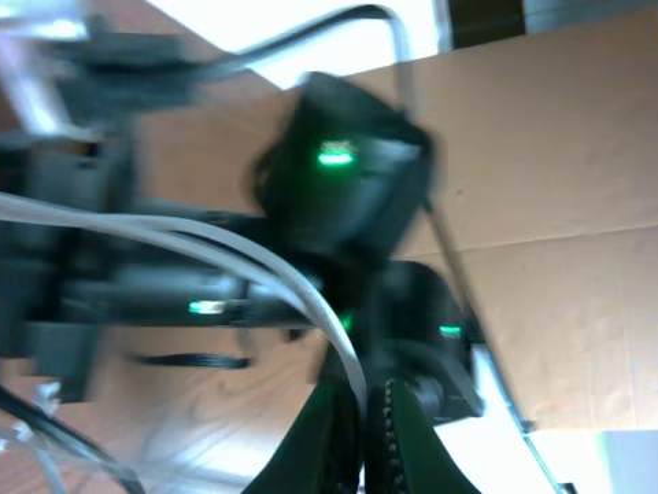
I want to know how far pixel (538, 308) is from the camera. Measure in inches.
Answer: 35.4in
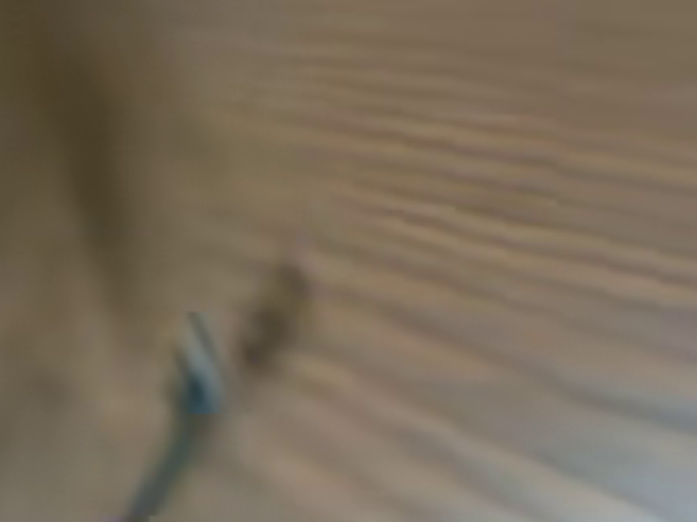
I want to know how far pixel (240, 163) is from the camera. Measure in inches.
Answer: 12.7in
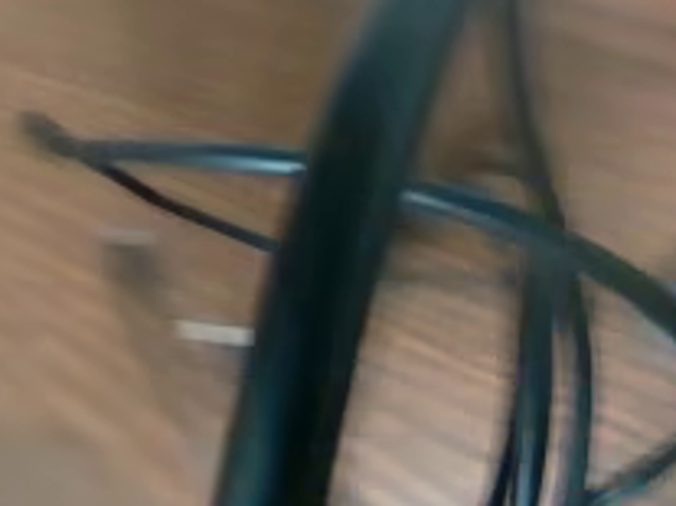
I want to know how far pixel (17, 122) is from the camera. Measure in inches.
Answer: 18.2in
